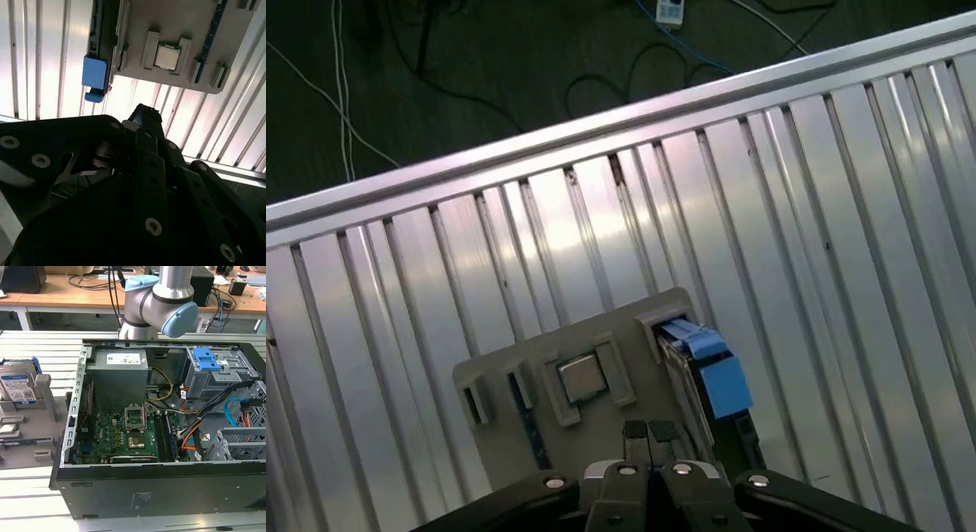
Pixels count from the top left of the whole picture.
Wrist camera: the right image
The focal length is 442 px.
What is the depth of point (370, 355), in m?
0.368
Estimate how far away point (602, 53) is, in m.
1.229
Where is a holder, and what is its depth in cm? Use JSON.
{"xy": [514, 383], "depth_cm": 34.3}
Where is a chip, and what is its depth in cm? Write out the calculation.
Position in the image: (587, 378)
Edges: (576, 358), (590, 398)
Apparent span = √((590 - 576)² + (398 - 358)²) = 42 px
Real span ≈ 3.4 cm
Depth = focal length · real span / apparent span = 442 · 3.4 / 42 = 35.8 cm
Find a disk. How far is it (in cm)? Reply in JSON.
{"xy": [715, 375], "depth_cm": 21.8}
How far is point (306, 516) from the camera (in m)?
0.360
